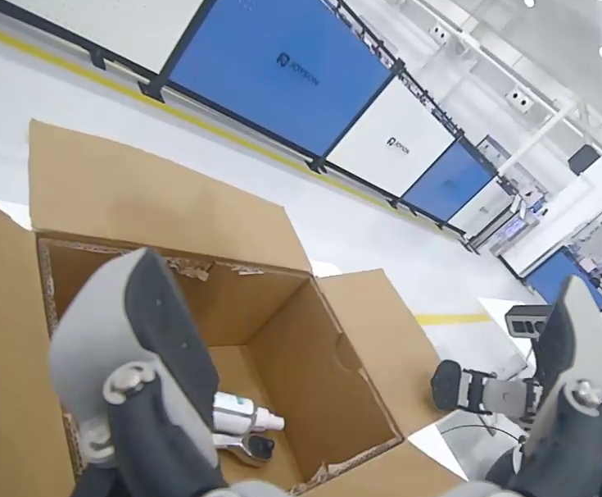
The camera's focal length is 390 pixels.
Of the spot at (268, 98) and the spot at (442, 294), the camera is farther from the spot at (442, 294).
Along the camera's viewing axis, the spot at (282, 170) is 3.05 metres out.
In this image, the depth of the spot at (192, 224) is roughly 0.42 metres.
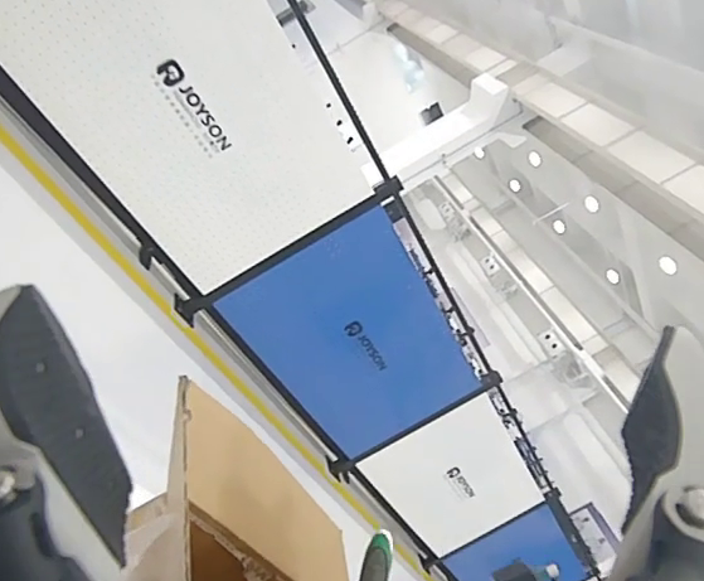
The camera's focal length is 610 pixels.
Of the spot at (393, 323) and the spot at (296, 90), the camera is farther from the spot at (393, 323).
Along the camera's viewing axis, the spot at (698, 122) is 9.08 metres out.
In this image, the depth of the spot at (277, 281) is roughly 2.88 metres.
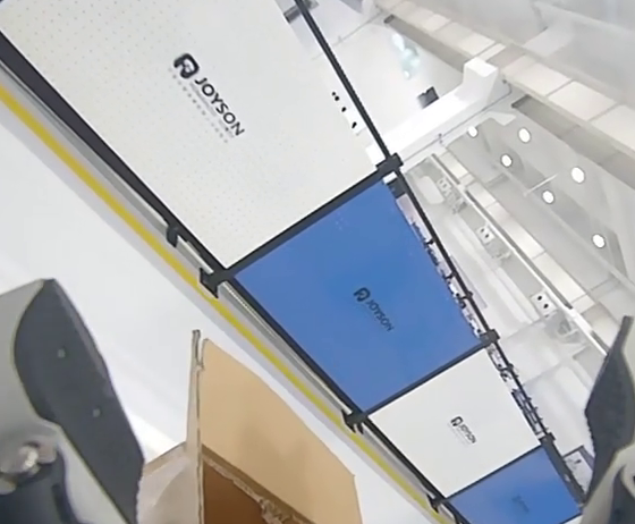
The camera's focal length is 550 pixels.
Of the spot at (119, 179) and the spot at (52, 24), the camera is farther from the spot at (119, 179).
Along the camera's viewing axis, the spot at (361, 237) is 2.90 metres out.
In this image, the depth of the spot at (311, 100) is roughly 2.48 metres.
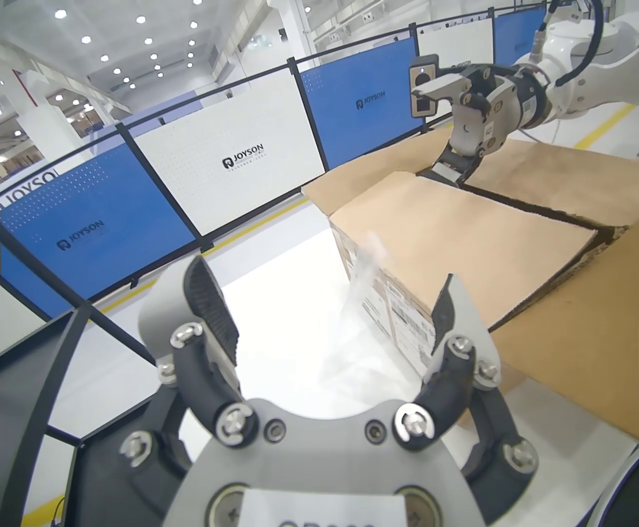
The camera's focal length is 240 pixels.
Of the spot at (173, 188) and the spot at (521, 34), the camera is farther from the spot at (521, 34).
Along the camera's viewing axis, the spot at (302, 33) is 3.70 metres out.
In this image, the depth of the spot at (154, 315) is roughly 0.07 metres.
